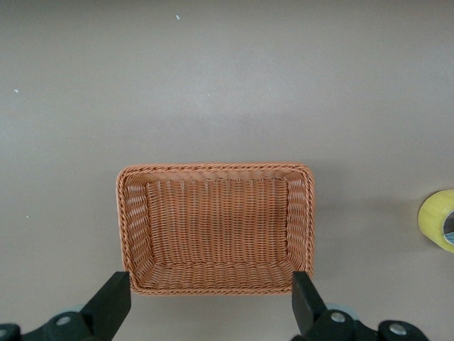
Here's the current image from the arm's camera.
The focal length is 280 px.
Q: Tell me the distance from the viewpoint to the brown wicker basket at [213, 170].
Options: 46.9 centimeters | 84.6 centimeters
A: 46.9 centimeters
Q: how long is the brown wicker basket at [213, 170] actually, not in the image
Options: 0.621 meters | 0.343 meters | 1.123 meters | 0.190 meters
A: 0.343 meters
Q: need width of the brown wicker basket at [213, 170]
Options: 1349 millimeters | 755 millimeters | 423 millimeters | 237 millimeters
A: 237 millimeters
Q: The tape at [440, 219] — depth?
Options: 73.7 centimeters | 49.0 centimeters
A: 49.0 centimeters
